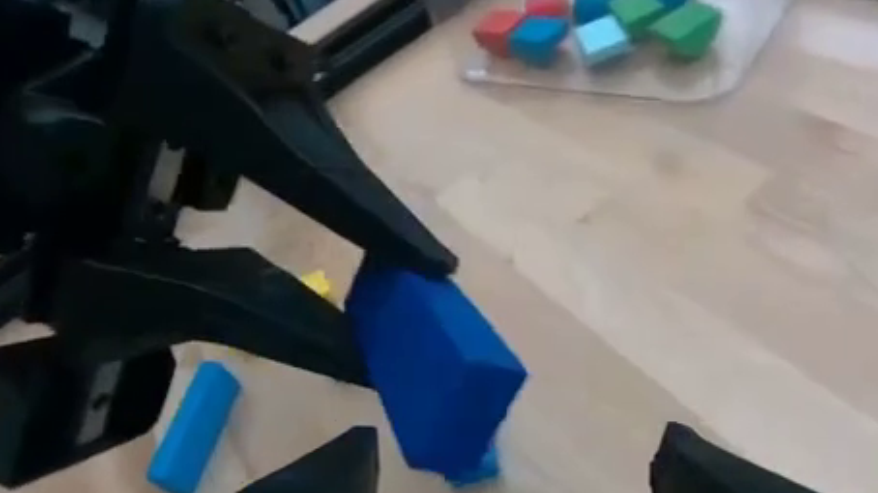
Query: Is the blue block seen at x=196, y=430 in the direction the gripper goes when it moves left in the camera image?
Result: yes
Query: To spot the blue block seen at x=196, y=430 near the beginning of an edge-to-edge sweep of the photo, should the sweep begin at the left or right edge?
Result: left
